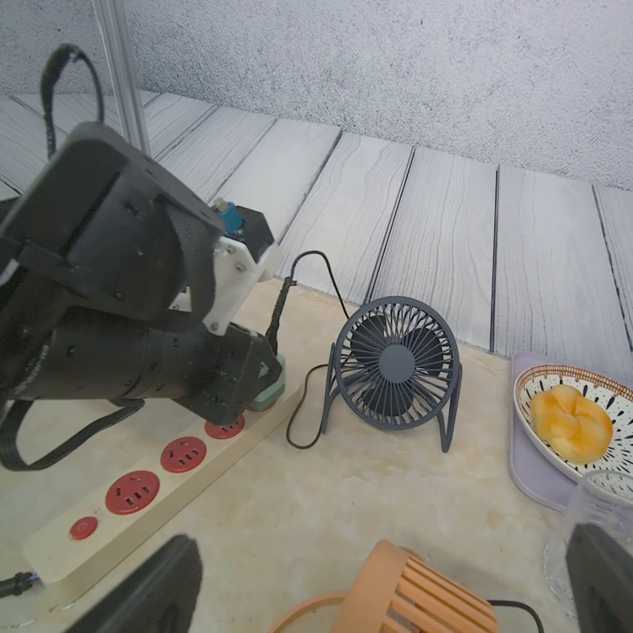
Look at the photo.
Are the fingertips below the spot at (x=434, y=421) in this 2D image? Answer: yes
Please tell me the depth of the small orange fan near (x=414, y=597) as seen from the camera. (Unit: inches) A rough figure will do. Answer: ~6 in
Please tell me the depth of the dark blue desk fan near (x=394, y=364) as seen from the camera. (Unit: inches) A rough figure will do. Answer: ~14 in
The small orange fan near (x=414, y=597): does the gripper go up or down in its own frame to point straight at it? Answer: down
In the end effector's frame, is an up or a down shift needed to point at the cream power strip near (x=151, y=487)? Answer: down
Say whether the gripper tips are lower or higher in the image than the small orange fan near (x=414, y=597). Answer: higher
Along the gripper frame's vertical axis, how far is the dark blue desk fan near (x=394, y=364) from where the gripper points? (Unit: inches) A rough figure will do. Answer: down by 4 in
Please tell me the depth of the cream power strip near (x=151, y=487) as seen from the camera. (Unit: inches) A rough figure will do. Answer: ~11 in
